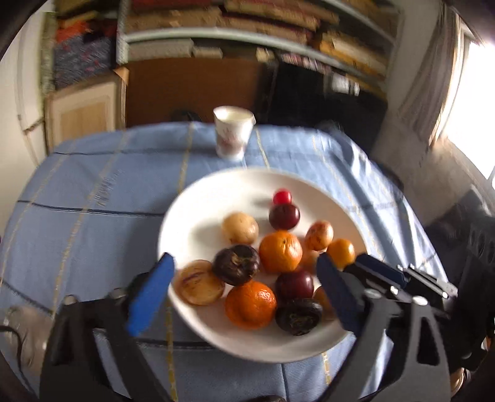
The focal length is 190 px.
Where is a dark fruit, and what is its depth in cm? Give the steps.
Pixel: (236, 264)
Edges: (222, 280), (250, 246)
Apparent size = sqrt((250 - 222)^2 + (280 - 246)^2) = 44 px
Physical size ≈ 3.8 cm
Depth = focal length * physical size / apparent size = 190 * 3.8 / 44 = 16.4 cm
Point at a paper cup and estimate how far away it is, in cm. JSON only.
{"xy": [234, 123], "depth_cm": 29.8}
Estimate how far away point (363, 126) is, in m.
1.144
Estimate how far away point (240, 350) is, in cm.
12.1
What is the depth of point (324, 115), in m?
1.072
